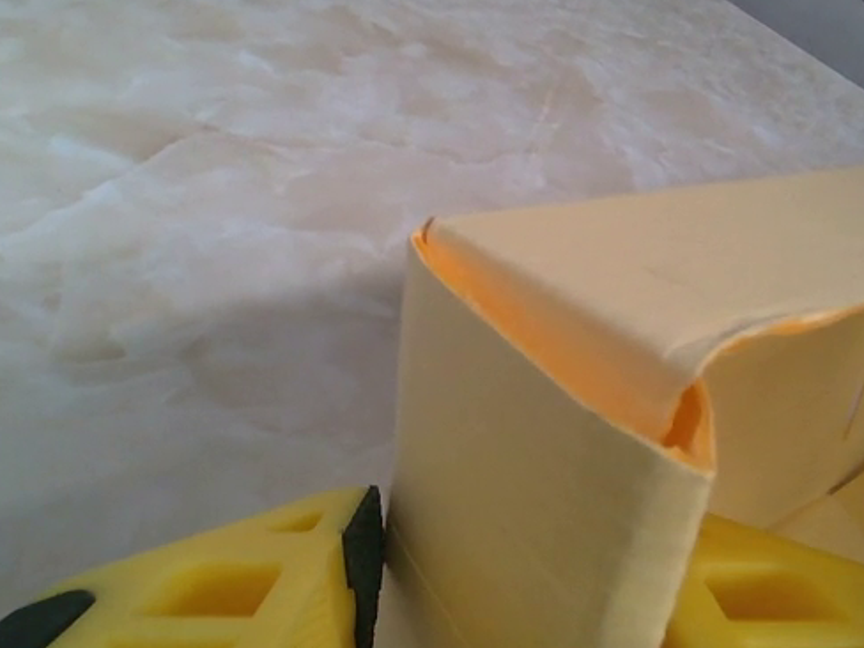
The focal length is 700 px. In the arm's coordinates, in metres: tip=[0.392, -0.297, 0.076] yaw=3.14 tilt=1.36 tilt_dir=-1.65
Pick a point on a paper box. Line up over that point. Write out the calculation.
Paper box: at (825, 289)
Spot straight below the gripper: (491, 523)
Gap right in the picture ≈ 0.019 m
Gap up in the picture ≈ 0.002 m
Picture right, in the arm's axes = (cos(yaw), sin(yaw)) = (cos(3.14), sin(3.14)) = (-1.000, 0.002)
Picture up, in the arm's axes = (-sin(yaw), cos(yaw)) = (-0.002, -1.000)
Move = gap right · picture right + gap up · picture up = 0.019 · (-1.000, 0.002) + 0.002 · (-0.002, -1.000) = (-0.019, -0.002) m
New position = tip + move = (0.392, -0.297) + (-0.019, -0.002) = (0.373, -0.299) m
Length of the move = √((-0.019)² + (-0.002)²) = 0.019 m
Lined up before moving (within 0.02 m)? 0.019 < 0.02, so yes
